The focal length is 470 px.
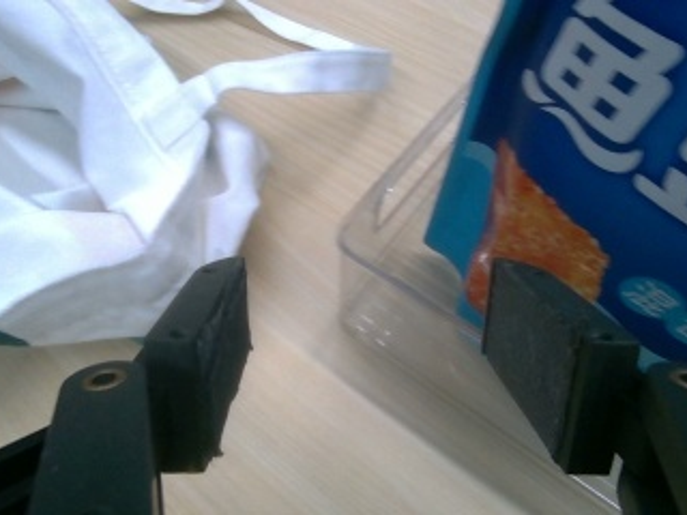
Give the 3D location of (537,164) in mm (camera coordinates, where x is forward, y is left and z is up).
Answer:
(151, -62, 30)

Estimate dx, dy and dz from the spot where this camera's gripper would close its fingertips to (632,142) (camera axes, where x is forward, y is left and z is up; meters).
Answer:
(0.010, -0.070, 0.036)

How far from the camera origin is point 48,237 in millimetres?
213

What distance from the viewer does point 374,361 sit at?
0.778ft

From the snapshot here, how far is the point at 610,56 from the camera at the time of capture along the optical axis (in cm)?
11.9

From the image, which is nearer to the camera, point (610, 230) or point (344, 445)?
point (610, 230)

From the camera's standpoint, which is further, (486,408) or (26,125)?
(26,125)

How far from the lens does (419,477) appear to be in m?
0.211

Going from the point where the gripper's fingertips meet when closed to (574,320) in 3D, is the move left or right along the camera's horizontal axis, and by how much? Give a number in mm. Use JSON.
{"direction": "right", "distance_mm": 33}

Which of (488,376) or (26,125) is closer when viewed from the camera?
(488,376)

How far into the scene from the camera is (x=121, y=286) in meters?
0.178

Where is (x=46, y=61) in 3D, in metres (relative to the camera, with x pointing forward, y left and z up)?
(0.237, 0.156, 0.103)

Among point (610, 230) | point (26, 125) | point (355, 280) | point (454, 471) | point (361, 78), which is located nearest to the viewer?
point (610, 230)

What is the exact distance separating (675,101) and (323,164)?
0.211 metres

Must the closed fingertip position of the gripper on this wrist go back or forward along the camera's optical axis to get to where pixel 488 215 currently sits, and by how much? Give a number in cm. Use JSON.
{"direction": "forward", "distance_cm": 7.7}

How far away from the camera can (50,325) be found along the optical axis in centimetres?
18.9

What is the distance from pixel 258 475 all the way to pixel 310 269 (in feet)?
0.354

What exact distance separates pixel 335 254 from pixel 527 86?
0.145 meters

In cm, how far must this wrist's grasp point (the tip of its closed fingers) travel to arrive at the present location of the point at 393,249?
15.9

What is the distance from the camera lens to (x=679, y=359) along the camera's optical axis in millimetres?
147

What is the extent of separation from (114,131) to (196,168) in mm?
60

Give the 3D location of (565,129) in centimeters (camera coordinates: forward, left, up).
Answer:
(13.7, -6.4, 3.7)

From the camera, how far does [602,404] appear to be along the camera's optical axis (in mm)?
73

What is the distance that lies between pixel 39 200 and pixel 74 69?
0.070 m

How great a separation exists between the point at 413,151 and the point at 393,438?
13.3 centimetres

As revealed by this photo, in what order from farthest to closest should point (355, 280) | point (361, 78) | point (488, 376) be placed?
point (361, 78) > point (355, 280) > point (488, 376)

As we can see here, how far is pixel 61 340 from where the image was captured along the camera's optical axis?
0.653ft
